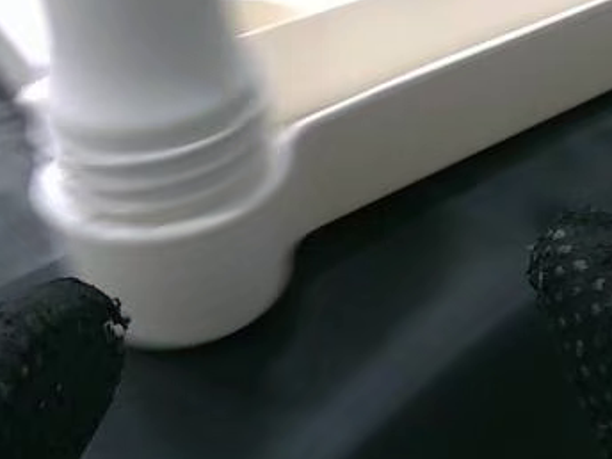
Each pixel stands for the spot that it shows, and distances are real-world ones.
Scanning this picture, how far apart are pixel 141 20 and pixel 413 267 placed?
9.0 centimetres

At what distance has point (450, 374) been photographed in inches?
6.00

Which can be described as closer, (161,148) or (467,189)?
(161,148)

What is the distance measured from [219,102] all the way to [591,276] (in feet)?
0.225

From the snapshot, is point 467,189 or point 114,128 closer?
point 114,128

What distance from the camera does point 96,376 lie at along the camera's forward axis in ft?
0.303

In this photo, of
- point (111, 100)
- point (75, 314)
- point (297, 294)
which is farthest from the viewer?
point (297, 294)

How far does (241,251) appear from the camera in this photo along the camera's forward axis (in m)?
0.141

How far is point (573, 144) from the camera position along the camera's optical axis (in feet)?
0.695

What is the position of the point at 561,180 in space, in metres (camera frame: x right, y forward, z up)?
(0.070, 0.199, 0.014)

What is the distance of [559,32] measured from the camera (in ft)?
0.627

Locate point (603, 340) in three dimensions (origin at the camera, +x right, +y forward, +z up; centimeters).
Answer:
(3.4, 8.2, -1.2)

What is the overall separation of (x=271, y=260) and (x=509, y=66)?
0.083 metres

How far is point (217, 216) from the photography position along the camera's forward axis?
0.134m

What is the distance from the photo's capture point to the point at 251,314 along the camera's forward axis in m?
0.157

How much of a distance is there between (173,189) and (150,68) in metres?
0.022

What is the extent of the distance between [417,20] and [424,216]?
0.061 m

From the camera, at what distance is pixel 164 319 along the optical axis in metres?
0.145

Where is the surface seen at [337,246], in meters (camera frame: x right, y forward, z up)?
(0.008, 0.180, -0.004)

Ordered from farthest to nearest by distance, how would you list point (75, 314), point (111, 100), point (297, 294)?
point (297, 294), point (111, 100), point (75, 314)

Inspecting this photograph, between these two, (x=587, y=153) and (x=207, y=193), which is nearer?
(x=207, y=193)

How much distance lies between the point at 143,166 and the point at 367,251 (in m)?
0.071

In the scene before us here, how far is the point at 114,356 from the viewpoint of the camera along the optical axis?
10.1cm
